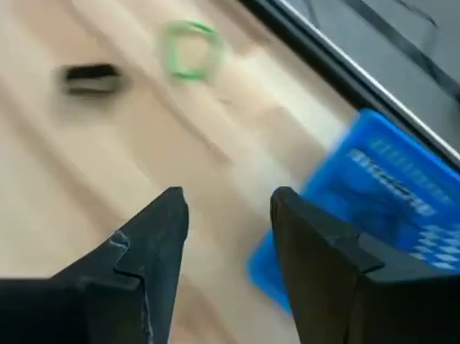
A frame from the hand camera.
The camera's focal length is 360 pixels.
Query: Which direction, up or down in its own view, must the hand go to point right at the blue basket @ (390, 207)?
Result: down
Query: How far does the blue basket sit to either side of the jaws? Use centimetres. Just the number. Count right as positive.
Result: 14.5
Query: How far is the blue basket beyond where the jaws currently end, along the gripper axis? Use centimetres. Just the number.
Result: 15.9
